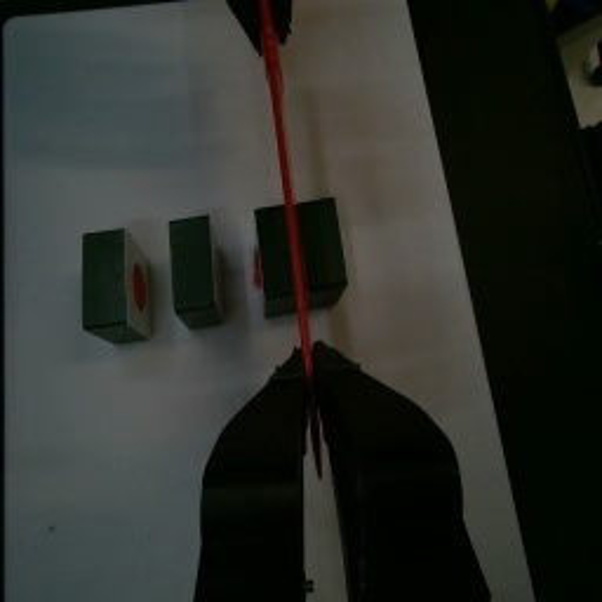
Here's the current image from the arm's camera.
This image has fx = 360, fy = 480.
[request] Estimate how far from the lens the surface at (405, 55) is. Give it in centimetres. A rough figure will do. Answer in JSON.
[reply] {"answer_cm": 22}
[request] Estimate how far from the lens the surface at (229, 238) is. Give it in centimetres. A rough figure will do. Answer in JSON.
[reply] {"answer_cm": 19}
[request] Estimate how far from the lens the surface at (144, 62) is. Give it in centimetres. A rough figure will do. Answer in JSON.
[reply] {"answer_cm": 21}
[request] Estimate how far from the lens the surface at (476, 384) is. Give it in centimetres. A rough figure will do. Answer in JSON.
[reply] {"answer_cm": 18}
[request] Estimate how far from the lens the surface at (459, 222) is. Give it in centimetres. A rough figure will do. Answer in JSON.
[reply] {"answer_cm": 20}
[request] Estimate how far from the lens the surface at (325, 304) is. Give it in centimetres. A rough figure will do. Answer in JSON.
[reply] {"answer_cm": 18}
